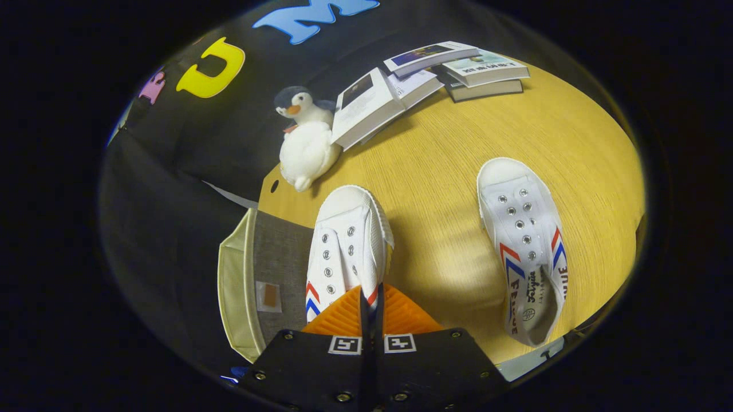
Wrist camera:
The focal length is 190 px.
Prompt: What's the camera's distance to the storage box @ (x=269, y=280)? (in inches) Answer in JSON.
Response: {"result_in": 7.2}

Prompt: Which of point (x=457, y=269) and point (x=454, y=115) is the camera farther from? Answer in JSON.
Response: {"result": "point (x=454, y=115)"}

Prompt: Find the distance between point (x=324, y=284) and the camera. (in inches) Answer in JSON.
Response: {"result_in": 5.7}

Prompt: Estimate the camera's range to point (x=232, y=146). (in inches) Answer in JSON.
Response: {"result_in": 24.6}

Prompt: Which would the camera see as farther away: point (x=486, y=255) or point (x=467, y=138)? Answer in JSON.
Response: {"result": "point (x=467, y=138)"}

Prompt: Point (x=467, y=138) to the storage box @ (x=269, y=280), how far? (in inches) Answer in JSON.
Response: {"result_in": 14.1}

Prompt: need distance point (x=232, y=146) to point (x=486, y=255)
(in inches) Answer in JSON.
Response: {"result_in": 38.3}

